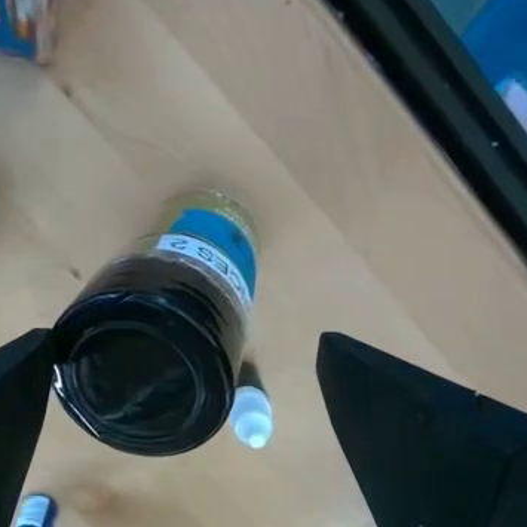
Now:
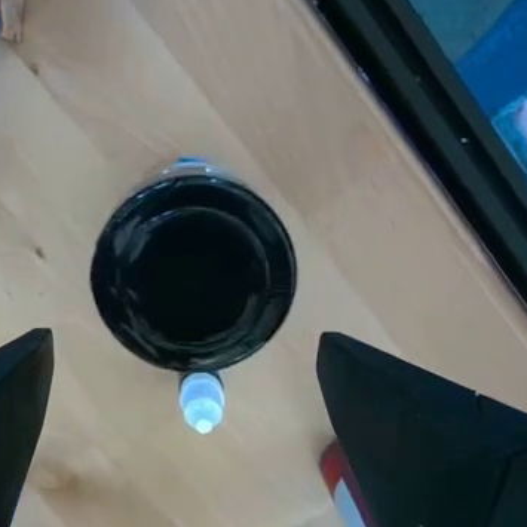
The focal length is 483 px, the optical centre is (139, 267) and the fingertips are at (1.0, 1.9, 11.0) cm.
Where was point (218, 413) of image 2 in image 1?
[269, 426]
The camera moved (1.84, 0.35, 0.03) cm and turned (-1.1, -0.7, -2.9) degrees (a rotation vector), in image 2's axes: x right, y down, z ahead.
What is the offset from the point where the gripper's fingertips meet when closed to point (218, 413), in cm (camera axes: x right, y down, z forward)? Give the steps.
Match in image 1: (269, 426)
Lens distortion: small
Corrected for the turn = (269, 426) rotated by (1.1, 0.7, 2.9) degrees = (267, 423)
Disparity in x = 267 - 218 = 49 px
Pixels from centre = 267 - 139 = 128 px
Depth = (focal length · move right - pixels from centre · move ahead) / disparity = (483 · 1.84 - 128 · 0.03) / 49 = (888.72 - 3.84) / 49 = 884.88 / 49 = 18.1 cm
Right of the camera = (x - centre x) · depth / focal length = (218 - 139) · 18.1 / 483 = 3.0 cm
Down from the camera = (y - centre y) · depth / focal length = (413 - 267) · 18.1 / 483 = 5.5 cm
Offset = (right, down, depth) - fingertips = (3.0, 5.5, 18.1) - (1.0, 1.9, 11.0) = (2.0, 3.6, 7.1) cm
Would the fingertips close on that exact spot? no
